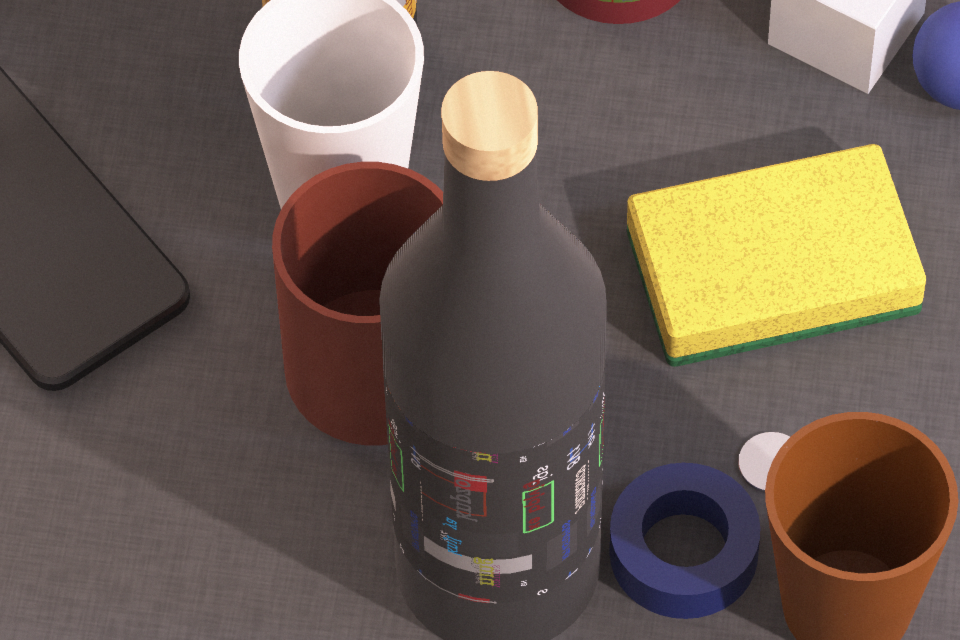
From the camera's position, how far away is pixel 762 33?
173.3 cm

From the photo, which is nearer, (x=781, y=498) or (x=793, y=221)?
(x=781, y=498)

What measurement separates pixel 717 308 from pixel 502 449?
0.657 feet

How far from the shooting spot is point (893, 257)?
5.411ft

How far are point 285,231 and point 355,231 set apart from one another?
48 mm

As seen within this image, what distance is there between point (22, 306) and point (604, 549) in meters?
0.244

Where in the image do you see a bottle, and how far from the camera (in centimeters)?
(494,388), 143.1 centimeters

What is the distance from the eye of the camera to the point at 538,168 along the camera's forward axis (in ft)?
5.582

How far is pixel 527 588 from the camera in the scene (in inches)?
61.10

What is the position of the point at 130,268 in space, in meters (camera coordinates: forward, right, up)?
(1.670, -0.134, 0.020)

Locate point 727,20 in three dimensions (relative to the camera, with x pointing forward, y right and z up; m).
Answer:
(1.737, 0.099, 0.120)

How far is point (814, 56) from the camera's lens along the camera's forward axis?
1718 mm

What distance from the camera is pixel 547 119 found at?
5.621ft

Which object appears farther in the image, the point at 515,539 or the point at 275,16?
the point at 275,16

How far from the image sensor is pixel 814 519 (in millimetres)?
1587

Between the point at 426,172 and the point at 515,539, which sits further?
the point at 426,172

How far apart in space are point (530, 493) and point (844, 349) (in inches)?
8.30

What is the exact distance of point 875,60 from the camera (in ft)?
5.583
